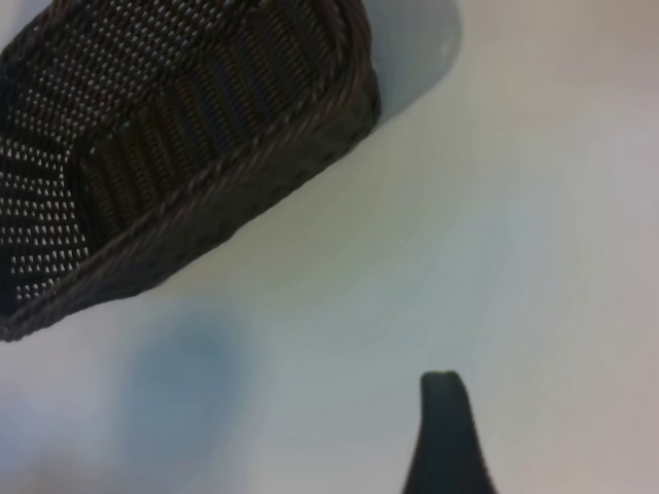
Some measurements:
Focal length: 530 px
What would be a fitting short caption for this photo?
Empty dark woven basket on a pale surface

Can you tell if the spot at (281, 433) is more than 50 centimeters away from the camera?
no

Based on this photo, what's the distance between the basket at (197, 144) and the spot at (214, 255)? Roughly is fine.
9 centimeters

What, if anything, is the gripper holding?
The gripper doesn't appear to be holding anything.

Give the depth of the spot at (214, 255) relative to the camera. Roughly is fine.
40 centimeters

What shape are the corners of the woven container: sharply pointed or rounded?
The woven container's corners are rounded.

